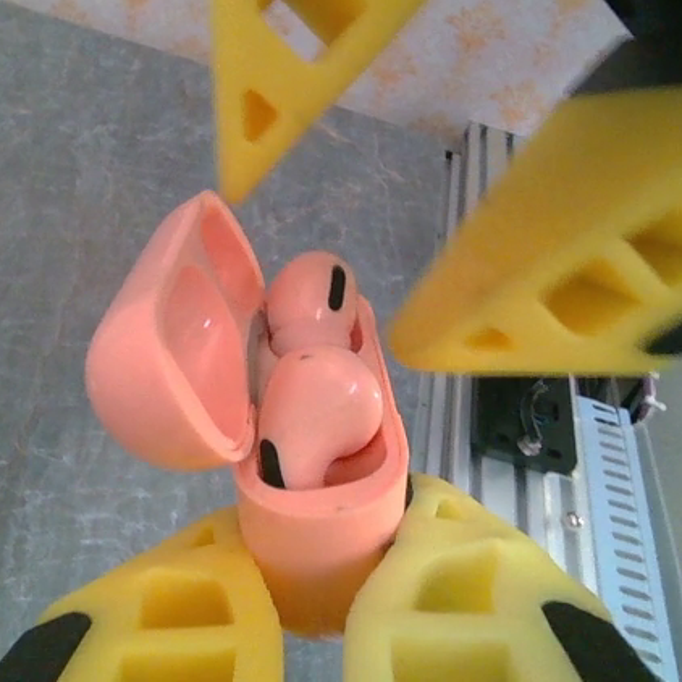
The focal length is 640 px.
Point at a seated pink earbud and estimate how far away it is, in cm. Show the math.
Pixel: (322, 408)
Endpoints: (259, 417), (382, 417)
Apparent span = 382 - 259 = 123 px
Physical span ≈ 1.5 cm
Depth = focal length · physical span / apparent span = 640 · 1.5 / 123 = 7.8 cm
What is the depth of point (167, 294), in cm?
7.3
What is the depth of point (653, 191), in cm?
7.9
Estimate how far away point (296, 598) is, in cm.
7.3
